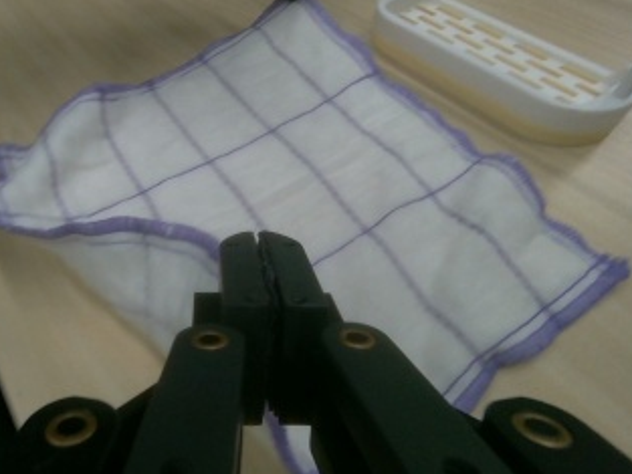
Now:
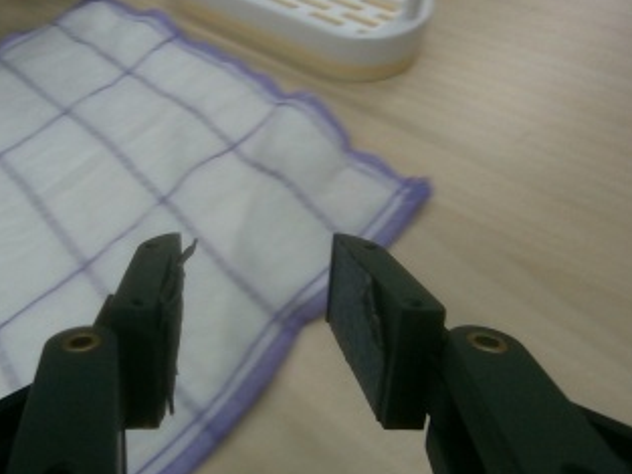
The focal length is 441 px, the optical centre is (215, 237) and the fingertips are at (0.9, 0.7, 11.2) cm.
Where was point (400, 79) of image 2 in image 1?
[592, 150]
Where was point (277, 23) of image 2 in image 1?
[475, 76]
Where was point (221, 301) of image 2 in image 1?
[421, 332]
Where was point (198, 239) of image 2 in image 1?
[402, 273]
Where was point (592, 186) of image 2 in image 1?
out of view
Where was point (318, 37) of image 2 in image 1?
[516, 97]
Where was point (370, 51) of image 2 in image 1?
[570, 120]
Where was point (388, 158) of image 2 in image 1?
[582, 231]
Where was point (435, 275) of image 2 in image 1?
[631, 350]
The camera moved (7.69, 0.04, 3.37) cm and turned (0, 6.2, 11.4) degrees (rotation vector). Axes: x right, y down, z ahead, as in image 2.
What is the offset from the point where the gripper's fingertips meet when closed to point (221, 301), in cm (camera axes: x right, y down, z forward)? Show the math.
In image 1: (421, 332)
Lens distortion: small
Without the rotation = (421, 332) rotated by (0, -6.2, -11.4) degrees = (380, 292)
Parallax in x = 380 - 221 = 159 px
Pixels from centre = 380 - 215 = 165 px
Depth = (focal length * move right - pixels from centre * move ahead) / parallax = (441 * 7.69 - 165 * 3.37) / 159 = (3391.29 - 556.05) / 159 = 2835.24 / 159 = 17.8 cm
Right of the camera = (x - centre x) * depth / focal length = (221 - 215) * 17.8 / 441 = 0.2 cm
Down from the camera = (y - centre y) * depth / focal length = (301 - 237) * 17.8 / 441 = 2.6 cm
From the fingertips = (right, down, depth) - fingertips = (0.2, 2.6, 17.8) - (0.9, 0.7, 11.2) = (-0.7, 1.9, 6.6) cm
Is that point where the fingertips would close? no
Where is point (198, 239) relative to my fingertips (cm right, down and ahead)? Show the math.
In image 1: (402, 273)
Lens distortion: small
Without the rotation = (402, 273) rotated by (0, -6.2, -11.4) degrees = (351, 240)
Parallax in x = 351 - 198 = 153 px
Pixels from centre = 351 - 215 = 136 px
Depth = (focal length * move right - pixels from centre * move ahead) / parallax = (441 * 7.69 - 136 * 3.37) / 153 = (3391.29 - 458.32) / 153 = 2932.97 / 153 = 19.2 cm
Right of the camera = (x - centre x) * depth / focal length = (198 - 215) * 19.2 / 441 = -0.7 cm
Down from the camera = (y - centre y) * depth / focal length = (239 - 237) * 19.2 / 441 = 0.1 cm
From the fingertips = (right, down, depth) - fingertips = (-0.7, 0.1, 19.2) - (0.9, 0.7, 11.2) = (-1.6, -0.6, 8.0) cm
Is that point where the fingertips would close? no
